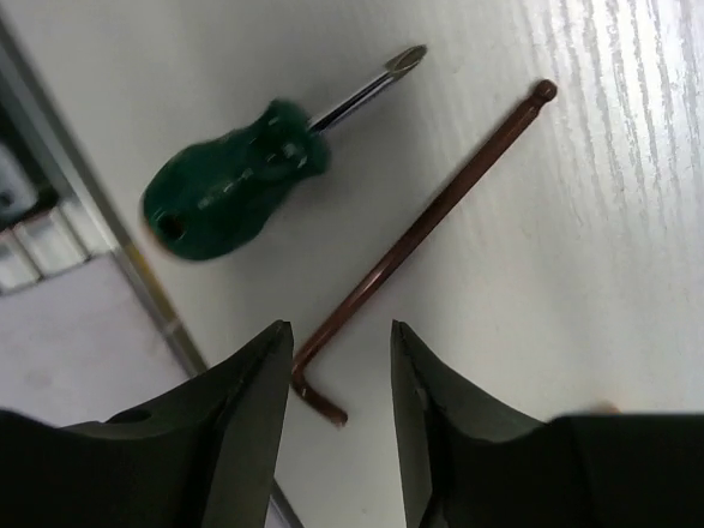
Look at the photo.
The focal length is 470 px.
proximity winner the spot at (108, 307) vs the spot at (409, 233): The spot at (409, 233)
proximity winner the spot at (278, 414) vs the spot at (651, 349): The spot at (278, 414)
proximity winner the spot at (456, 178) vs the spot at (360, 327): The spot at (456, 178)
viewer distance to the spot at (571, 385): 6.5 in
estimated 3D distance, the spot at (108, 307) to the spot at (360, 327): 4.2 in
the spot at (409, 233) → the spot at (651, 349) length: 3.5 in
